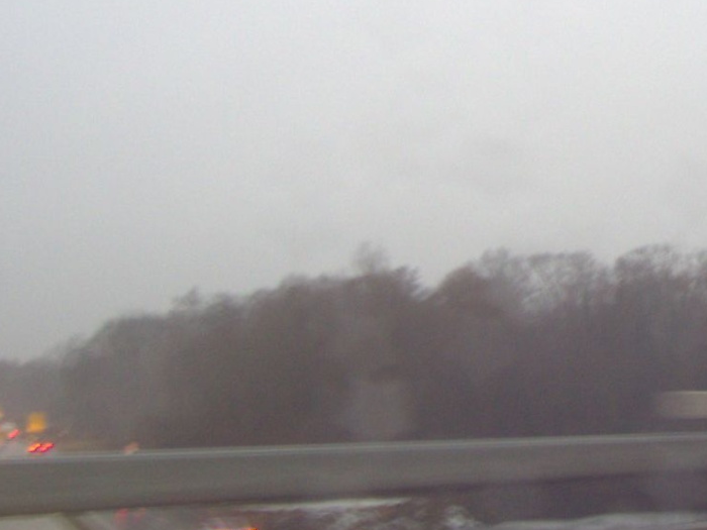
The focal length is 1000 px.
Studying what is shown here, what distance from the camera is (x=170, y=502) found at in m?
3.65

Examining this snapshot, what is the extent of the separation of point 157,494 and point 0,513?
0.49 meters

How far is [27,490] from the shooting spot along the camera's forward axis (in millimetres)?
3465

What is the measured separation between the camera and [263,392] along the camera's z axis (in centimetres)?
384

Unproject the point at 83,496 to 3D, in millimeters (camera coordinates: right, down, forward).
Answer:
(-884, 756, 3553)

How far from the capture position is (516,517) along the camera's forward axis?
224 inches

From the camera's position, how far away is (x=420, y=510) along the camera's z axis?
17.6ft

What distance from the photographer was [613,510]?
20.0 ft

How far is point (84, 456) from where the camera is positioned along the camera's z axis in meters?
3.56

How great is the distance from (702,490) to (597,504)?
65 centimetres

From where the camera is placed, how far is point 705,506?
5.74 m

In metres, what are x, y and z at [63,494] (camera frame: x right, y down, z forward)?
(-0.94, 0.74, 3.52)

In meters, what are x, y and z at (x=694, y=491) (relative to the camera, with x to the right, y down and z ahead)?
(1.90, 1.20, 5.29)

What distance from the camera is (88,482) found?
358cm
